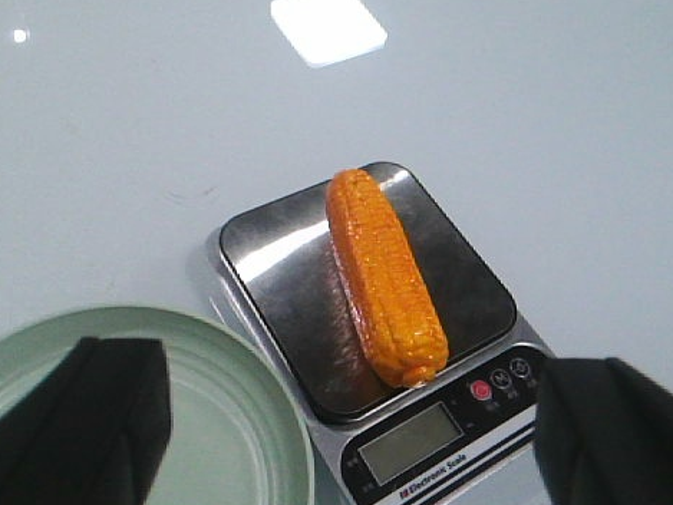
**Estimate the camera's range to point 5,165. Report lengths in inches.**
19

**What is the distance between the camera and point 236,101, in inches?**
21

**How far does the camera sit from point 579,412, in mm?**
93

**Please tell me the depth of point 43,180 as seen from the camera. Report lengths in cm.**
47

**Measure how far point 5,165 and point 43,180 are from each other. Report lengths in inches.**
1

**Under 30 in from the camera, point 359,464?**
Yes.

